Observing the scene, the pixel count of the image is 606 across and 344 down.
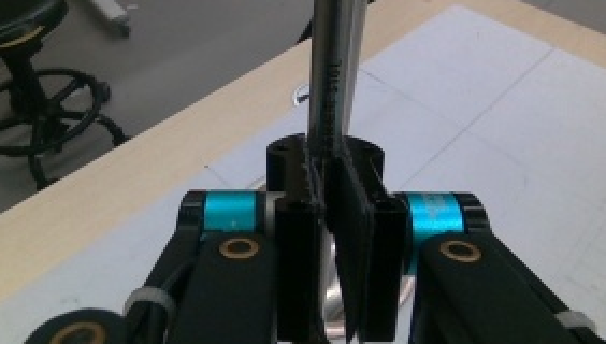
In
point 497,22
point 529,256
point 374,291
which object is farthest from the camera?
point 497,22

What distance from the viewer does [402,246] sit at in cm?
8.2

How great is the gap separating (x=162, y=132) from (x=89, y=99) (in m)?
0.993

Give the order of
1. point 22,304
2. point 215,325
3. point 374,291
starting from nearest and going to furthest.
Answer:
point 215,325
point 374,291
point 22,304

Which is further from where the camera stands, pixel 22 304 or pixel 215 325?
pixel 22 304

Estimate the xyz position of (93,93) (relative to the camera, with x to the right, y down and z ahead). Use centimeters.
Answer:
(-56.1, -21.0, 120.7)

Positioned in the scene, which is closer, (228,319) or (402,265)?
(228,319)

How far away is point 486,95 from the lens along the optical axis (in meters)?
0.476

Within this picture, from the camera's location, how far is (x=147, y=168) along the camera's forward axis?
0.402 m

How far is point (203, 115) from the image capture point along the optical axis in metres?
0.461

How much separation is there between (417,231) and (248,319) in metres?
0.037

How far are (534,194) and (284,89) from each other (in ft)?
0.802

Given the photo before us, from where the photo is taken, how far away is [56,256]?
1.103ft

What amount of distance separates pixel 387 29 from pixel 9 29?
72.6 centimetres

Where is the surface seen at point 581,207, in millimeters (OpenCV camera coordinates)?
(225, 28, 391)

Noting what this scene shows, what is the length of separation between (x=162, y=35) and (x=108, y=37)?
0.612 ft

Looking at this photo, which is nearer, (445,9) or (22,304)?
(22,304)

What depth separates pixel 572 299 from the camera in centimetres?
33.8

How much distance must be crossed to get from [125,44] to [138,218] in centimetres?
137.5

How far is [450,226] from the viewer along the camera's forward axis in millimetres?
82

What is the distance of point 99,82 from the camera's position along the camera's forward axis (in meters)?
1.356

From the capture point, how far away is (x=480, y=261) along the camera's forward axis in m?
0.070

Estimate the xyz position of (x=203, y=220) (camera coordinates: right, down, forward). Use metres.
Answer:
(-0.018, 0.009, 0.084)
